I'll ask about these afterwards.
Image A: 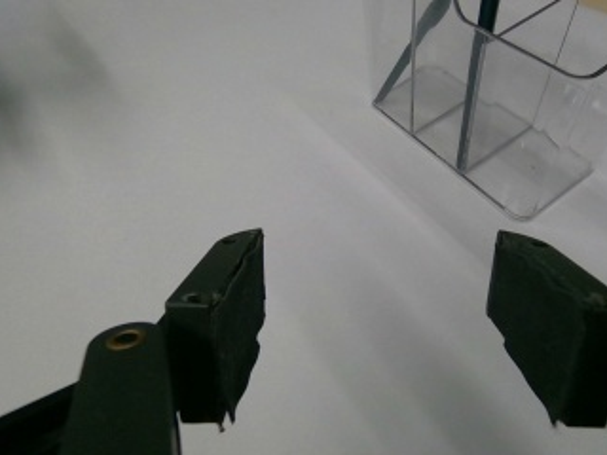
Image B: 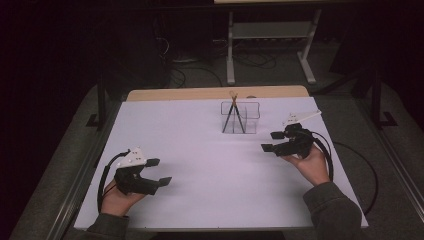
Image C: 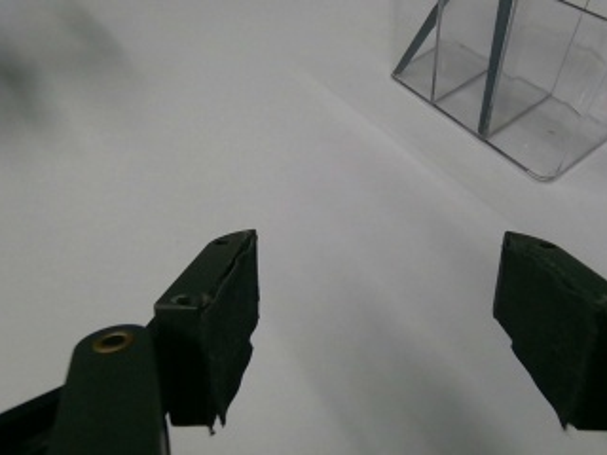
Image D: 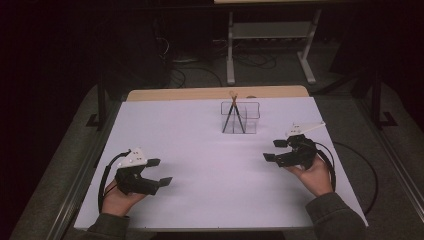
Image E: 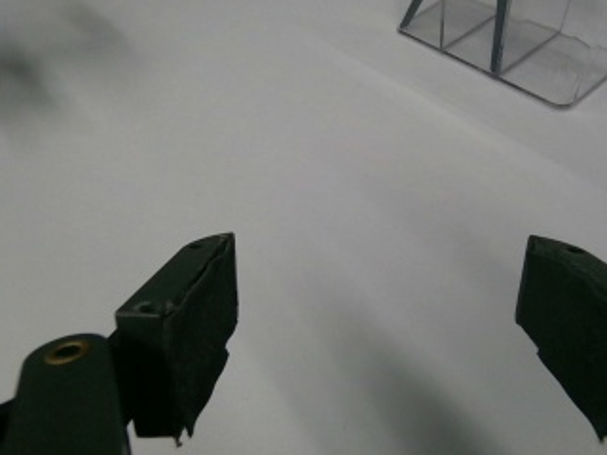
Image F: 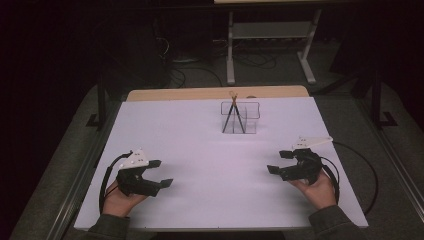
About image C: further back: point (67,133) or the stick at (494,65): Point (67,133).
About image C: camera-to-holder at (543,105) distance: 0.178 metres.
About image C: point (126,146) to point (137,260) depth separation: 0.056 metres.
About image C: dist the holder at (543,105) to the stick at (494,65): 0.030 metres.
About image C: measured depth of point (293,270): 0.203 metres.
